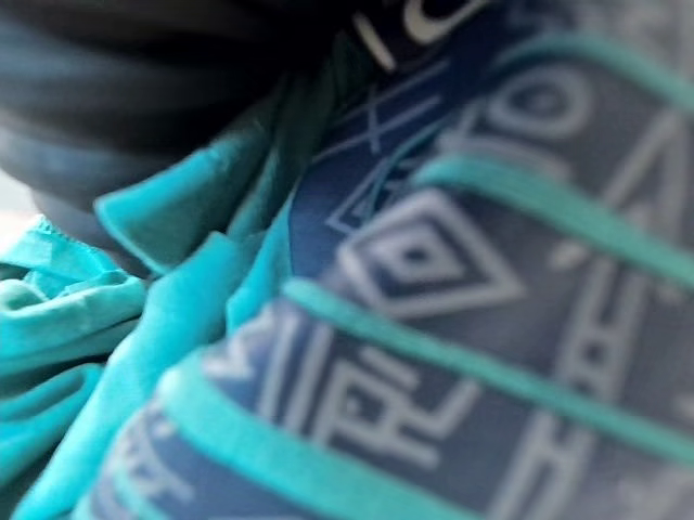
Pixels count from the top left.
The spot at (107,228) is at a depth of 6.0 cm.
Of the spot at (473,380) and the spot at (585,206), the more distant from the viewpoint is the spot at (473,380).
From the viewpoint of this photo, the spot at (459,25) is 6.7 cm away.
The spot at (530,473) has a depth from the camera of 6.1 cm.
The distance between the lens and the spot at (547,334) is 7.1 cm.
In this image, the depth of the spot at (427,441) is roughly 7.4 cm.
